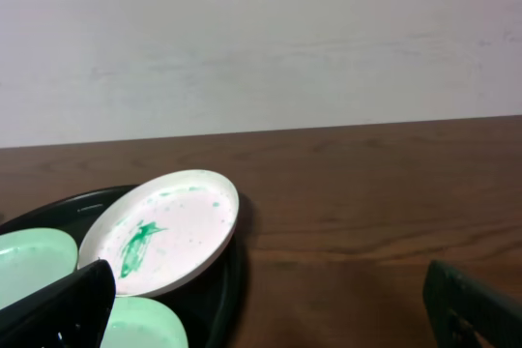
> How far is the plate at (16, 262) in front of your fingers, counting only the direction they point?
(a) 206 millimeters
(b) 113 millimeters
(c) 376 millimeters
a
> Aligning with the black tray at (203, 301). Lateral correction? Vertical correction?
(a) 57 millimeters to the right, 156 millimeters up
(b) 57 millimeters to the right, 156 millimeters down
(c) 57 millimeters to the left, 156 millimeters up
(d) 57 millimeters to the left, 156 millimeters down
d
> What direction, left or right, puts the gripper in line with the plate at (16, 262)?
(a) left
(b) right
a
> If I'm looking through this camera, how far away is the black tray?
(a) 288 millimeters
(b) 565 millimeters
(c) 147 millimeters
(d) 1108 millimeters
a
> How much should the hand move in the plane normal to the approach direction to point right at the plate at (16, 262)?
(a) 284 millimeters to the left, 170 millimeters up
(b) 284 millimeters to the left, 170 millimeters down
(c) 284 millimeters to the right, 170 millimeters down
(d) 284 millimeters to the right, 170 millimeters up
b
